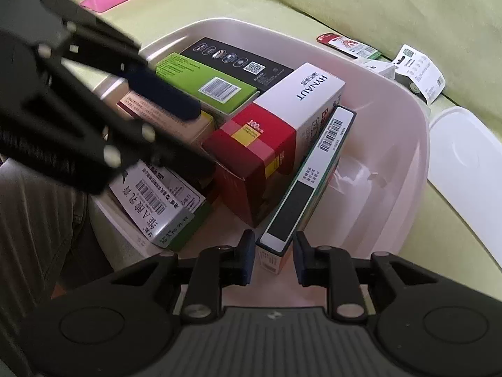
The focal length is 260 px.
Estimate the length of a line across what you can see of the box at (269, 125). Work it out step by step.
True size ≈ 14.7 cm
Edge pixels: (223, 200), (308, 63)
Apparent size = sqrt((308 - 223)^2 + (200 - 63)^2) = 161 px
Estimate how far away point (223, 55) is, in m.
0.25
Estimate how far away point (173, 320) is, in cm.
5.1
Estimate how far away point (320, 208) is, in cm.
26.5
